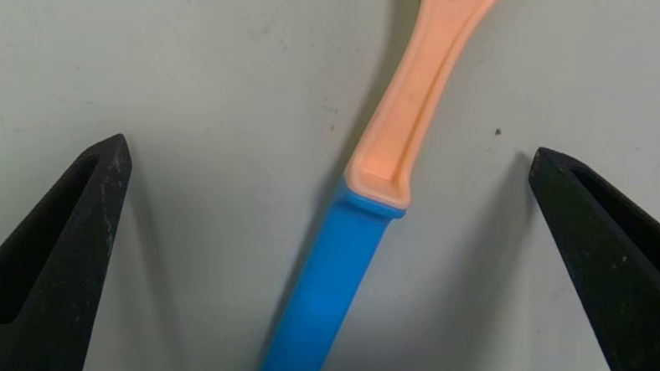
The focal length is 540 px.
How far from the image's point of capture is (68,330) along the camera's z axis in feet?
0.276

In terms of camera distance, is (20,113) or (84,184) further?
(20,113)

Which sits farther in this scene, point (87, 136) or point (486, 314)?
point (486, 314)

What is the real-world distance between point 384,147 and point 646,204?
0.238 feet

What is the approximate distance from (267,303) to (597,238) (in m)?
0.080

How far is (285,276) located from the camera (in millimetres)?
140

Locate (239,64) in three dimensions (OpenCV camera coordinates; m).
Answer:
(-0.021, -0.028, 0.123)

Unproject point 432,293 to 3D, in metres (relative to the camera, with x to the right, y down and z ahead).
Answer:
(0.027, 0.028, 0.145)

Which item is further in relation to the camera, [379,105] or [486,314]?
[486,314]

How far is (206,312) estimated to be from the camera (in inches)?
5.58

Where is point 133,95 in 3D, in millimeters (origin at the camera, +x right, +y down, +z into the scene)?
(-46, -21, 123)

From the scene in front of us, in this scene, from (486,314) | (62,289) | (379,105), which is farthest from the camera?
(486,314)

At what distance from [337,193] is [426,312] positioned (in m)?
0.046

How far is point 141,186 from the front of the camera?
13.0 centimetres

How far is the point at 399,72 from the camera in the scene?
0.116 m

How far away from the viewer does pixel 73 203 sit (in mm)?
95

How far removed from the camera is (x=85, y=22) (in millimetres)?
117

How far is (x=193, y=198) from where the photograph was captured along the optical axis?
132 mm

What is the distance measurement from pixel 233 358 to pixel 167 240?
0.125 ft

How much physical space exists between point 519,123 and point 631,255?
0.050 metres

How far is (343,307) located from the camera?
0.134 metres

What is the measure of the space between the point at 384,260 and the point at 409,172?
0.095 ft

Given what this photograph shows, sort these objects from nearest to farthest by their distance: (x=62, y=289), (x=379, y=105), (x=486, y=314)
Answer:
1. (x=62, y=289)
2. (x=379, y=105)
3. (x=486, y=314)
